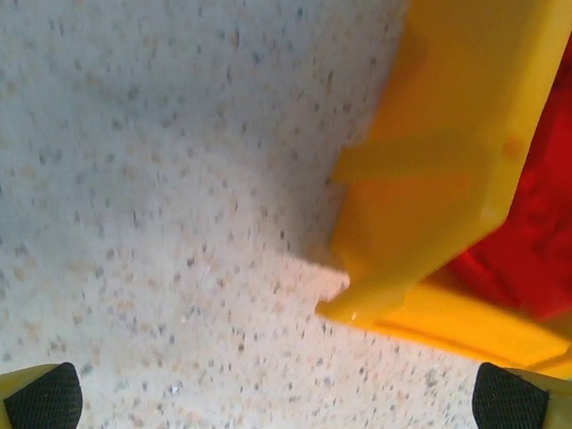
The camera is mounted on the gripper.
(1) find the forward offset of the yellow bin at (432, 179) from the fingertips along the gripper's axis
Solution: ~41 millimeters
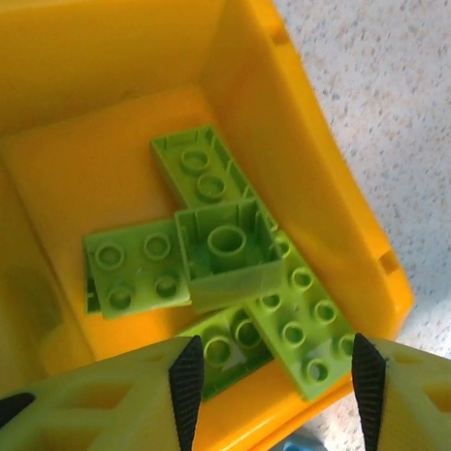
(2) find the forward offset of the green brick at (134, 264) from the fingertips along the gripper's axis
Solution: ~47 millimeters
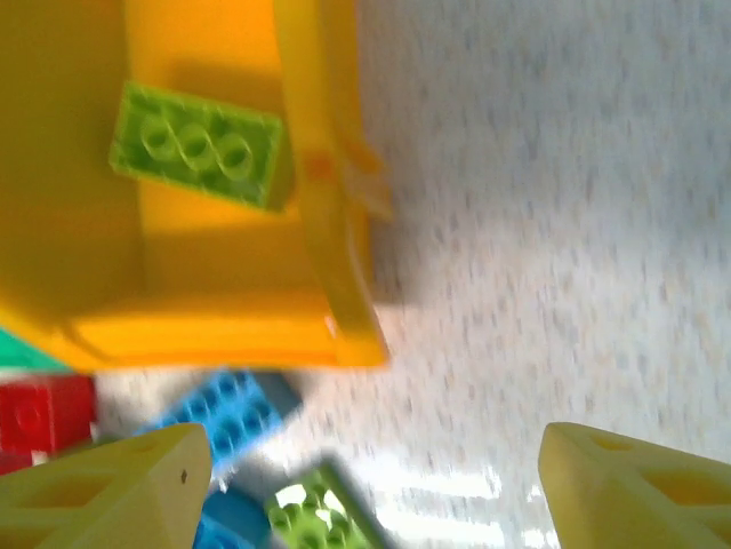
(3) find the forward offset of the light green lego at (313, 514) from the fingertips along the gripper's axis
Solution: ~48 millimeters
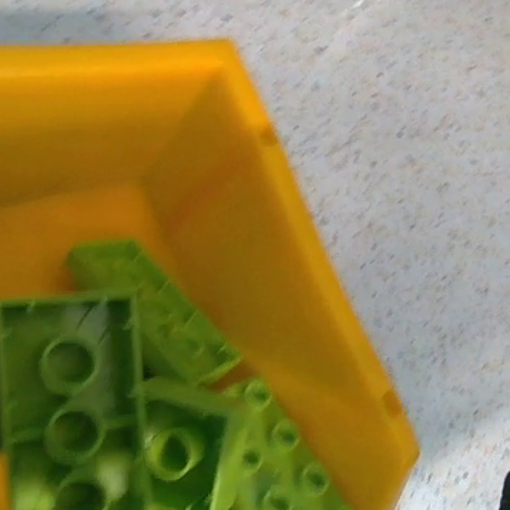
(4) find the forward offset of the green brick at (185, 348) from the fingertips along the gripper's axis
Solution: ~92 millimeters
